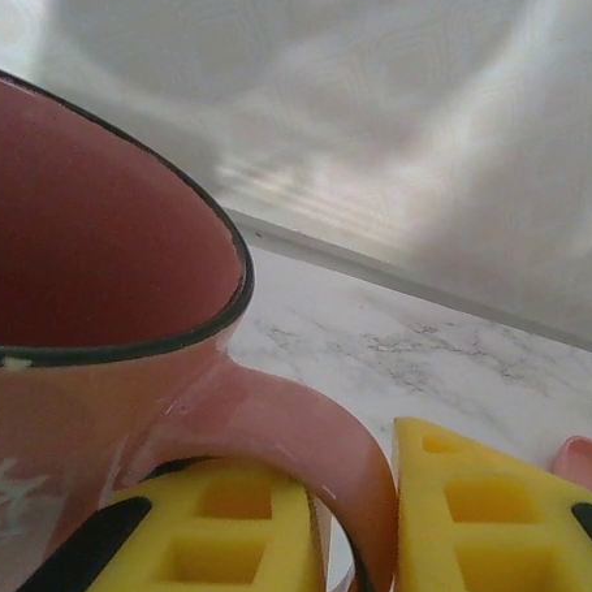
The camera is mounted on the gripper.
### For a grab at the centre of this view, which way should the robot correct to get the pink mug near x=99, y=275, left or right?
left

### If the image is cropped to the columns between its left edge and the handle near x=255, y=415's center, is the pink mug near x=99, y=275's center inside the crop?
yes

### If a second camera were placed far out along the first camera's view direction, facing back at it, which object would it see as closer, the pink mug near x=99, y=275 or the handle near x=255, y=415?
the pink mug

